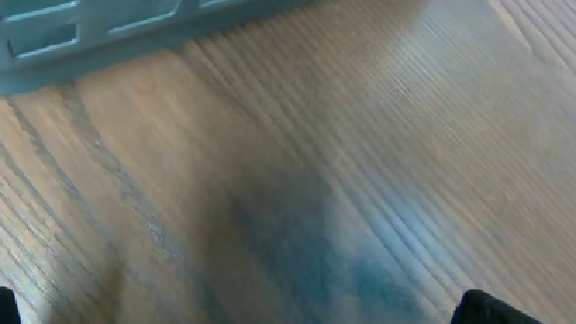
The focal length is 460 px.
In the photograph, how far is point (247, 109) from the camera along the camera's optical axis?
21.6 cm

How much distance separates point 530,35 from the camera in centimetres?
31.2

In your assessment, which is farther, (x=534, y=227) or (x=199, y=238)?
(x=534, y=227)

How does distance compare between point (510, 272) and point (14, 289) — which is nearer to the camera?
point (14, 289)

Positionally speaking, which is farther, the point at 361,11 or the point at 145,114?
the point at 361,11

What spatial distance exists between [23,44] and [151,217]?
0.081 m

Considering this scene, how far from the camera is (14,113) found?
0.176 metres

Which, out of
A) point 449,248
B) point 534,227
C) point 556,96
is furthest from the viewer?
point 556,96

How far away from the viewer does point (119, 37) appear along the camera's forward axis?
16.4cm

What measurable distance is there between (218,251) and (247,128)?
5.9 cm

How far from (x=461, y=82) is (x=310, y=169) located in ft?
0.379

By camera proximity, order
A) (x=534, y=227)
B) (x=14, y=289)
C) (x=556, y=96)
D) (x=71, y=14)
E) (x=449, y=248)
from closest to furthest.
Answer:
(x=71, y=14) → (x=14, y=289) → (x=449, y=248) → (x=534, y=227) → (x=556, y=96)

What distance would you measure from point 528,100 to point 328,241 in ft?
0.540

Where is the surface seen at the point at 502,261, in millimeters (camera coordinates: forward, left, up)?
(240, -105, -49)

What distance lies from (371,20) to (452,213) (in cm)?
11.5

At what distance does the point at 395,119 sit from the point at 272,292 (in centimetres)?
11.3

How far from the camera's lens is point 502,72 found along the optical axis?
0.289m

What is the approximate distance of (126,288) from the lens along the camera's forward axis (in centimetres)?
17.0

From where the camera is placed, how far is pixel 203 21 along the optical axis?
198 mm

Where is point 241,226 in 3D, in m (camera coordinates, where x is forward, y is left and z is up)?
(0.196, 0.020, -0.027)

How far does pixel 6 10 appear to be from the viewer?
0.388ft

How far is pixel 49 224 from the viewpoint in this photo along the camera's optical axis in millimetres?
167

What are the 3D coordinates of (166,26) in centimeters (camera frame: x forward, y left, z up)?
(18.1, 4.9, 5.5)
